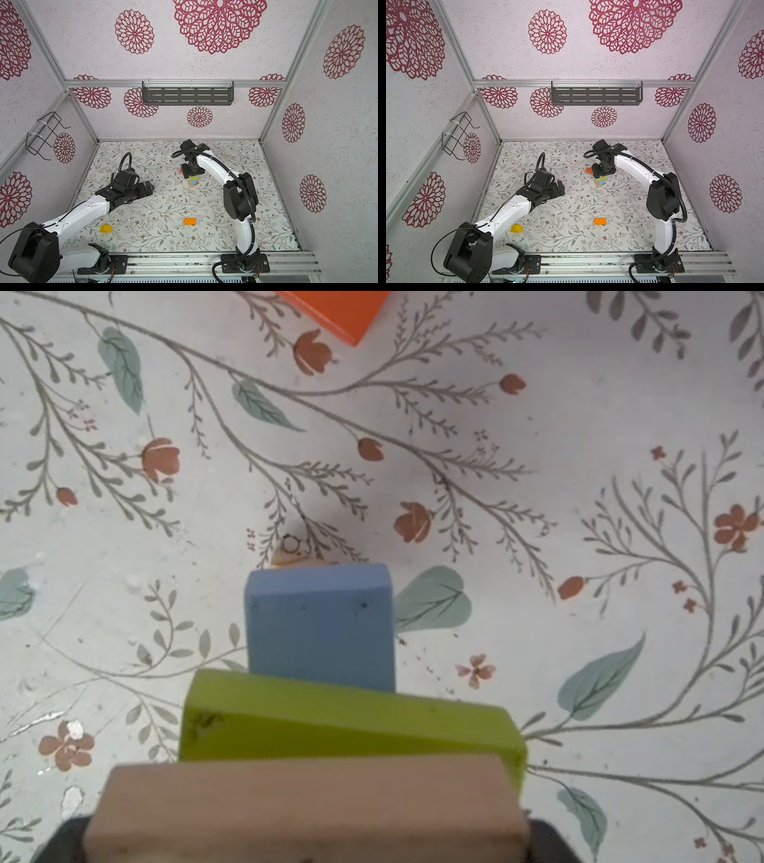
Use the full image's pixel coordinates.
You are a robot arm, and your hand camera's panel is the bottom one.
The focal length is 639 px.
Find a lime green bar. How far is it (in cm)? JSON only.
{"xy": [343, 725], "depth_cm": 10.8}
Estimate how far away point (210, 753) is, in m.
0.11
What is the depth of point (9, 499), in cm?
19.1
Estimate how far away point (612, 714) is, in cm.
20.3
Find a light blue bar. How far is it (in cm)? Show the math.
Position in the image: (319, 627)
Edges: (247, 628), (394, 628)
Apparent size = 394 - 247 = 147 px
Real size ≈ 2.8 cm
Depth = focal length · real size / apparent size = 639 · 2.8 / 147 = 12.2 cm
